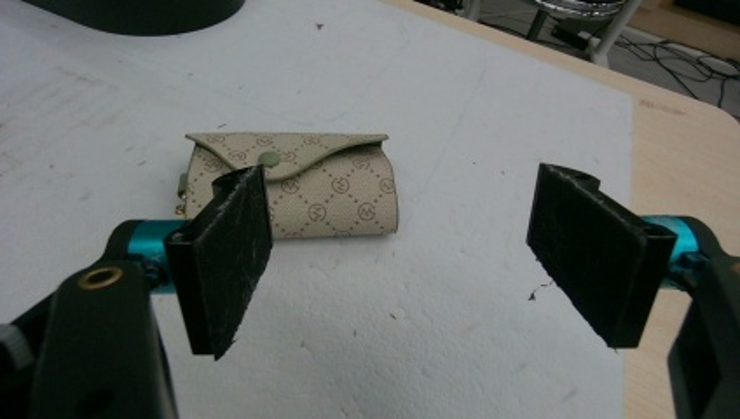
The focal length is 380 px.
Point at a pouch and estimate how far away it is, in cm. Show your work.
Position in the image: (323, 187)
Edges: (287, 133), (287, 238)
Apparent span = 238 − 133 = 105 px
Actual span ≈ 5.6 cm
Distance = focal length × actual span ÷ apparent span = 380 × 5.6 ÷ 105 = 20.3 cm
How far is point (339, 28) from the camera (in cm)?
33.1
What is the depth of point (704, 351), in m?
0.066
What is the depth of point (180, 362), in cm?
15.1
